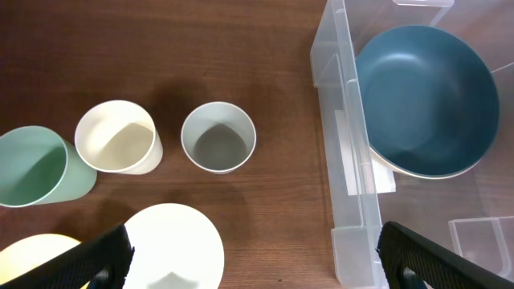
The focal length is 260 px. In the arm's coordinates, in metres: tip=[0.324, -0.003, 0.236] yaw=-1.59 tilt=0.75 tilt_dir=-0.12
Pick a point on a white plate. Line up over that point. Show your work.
White plate: at (173, 236)
Where the gripper would land: (237, 226)
Offset right in the picture: about -0.076 m
Offset up in the picture: about -0.012 m
Picture right, in the arm's axes = (cos(yaw), sin(yaw)) = (cos(-1.59), sin(-1.59)) = (-0.019, -1.000)
Picture up, in the arm's axes = (-sin(yaw), cos(yaw)) = (1.000, -0.019)
Move = offset right * picture right + offset up * picture up = -0.076 * (-0.019, -1.000) + (-0.012) * (1.000, -0.019) = (-0.011, 0.076) m
Target = tip + move = (0.324, -0.003) + (-0.011, 0.076) = (0.313, 0.073) m
Length of the move = sqrt((-0.011)^2 + 0.076^2) = 0.077 m
Lined up before moving (within 0.02 m)? 0.077 >= 0.02, so no
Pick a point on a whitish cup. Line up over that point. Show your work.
Whitish cup: at (118, 144)
Where the gripper would land: (237, 226)
Offset right in the picture: about -0.153 m
Offset up in the picture: about 0.096 m
Picture right, in the arm's axes = (cos(yaw), sin(yaw)) = (cos(-1.59), sin(-1.59)) = (-0.019, -1.000)
Picture up, in the arm's axes = (-sin(yaw), cos(yaw)) = (1.000, -0.019)
Move = offset right * picture right + offset up * picture up = -0.153 * (-0.019, -1.000) + 0.096 * (1.000, -0.019) = (0.099, 0.151) m
Target = tip + move = (0.324, -0.003) + (0.099, 0.151) = (0.423, 0.148) m
Length of the move = sqrt(0.099^2 + 0.151^2) = 0.181 m
Lined up before moving (within 0.02 m)? 0.181 >= 0.02, so no
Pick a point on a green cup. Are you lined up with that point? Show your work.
Green cup: at (46, 176)
Where the gripper would land: (237, 226)
Offset right in the picture: about -0.231 m
Offset up in the picture: about 0.055 m
Picture right, in the arm's axes = (cos(yaw), sin(yaw)) = (cos(-1.59), sin(-1.59)) = (-0.019, -1.000)
Picture up, in the arm's axes = (-sin(yaw), cos(yaw)) = (1.000, -0.019)
Move = offset right * picture right + offset up * picture up = -0.231 * (-0.019, -1.000) + 0.055 * (1.000, -0.019) = (0.059, 0.230) m
Target = tip + move = (0.324, -0.003) + (0.059, 0.230) = (0.383, 0.227) m
Length of the move = sqrt(0.059^2 + 0.230^2) = 0.237 m
Lined up (within 0.02 m)? 0.237 >= 0.02, so no
